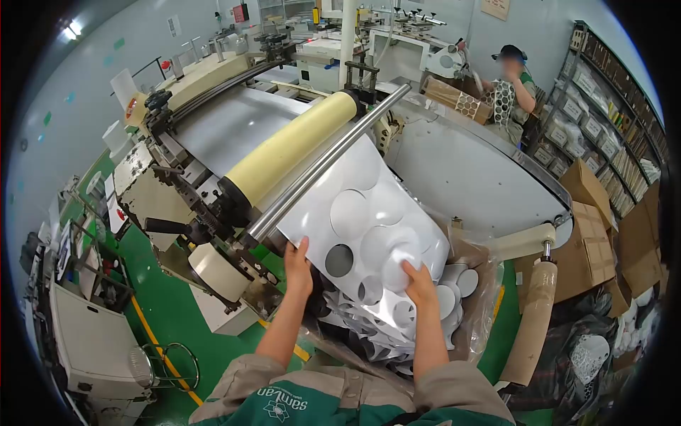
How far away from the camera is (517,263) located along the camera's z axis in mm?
1328

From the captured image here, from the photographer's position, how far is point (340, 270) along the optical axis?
78.8 cm

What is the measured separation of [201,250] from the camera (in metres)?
0.39

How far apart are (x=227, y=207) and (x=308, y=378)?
31.4cm

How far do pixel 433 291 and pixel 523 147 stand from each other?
2.48m

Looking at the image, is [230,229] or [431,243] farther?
[431,243]

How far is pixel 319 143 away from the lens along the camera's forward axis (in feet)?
1.46

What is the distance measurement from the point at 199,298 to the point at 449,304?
125.7 centimetres

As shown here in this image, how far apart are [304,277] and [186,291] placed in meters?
1.81

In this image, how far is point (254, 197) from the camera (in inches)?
15.00

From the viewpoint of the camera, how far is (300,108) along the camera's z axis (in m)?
0.61

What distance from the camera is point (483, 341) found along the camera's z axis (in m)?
0.49

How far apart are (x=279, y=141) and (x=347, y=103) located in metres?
0.21

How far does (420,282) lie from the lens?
1.427 ft

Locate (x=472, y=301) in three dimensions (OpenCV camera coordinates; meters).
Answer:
(0.491, 0.326, 0.672)

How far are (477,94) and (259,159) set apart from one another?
1955mm

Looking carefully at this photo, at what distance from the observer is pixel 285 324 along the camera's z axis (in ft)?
1.17

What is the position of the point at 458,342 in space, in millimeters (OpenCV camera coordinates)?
(408, 449, 591)

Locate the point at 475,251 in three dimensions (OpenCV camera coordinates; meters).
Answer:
(0.494, 0.137, 0.694)
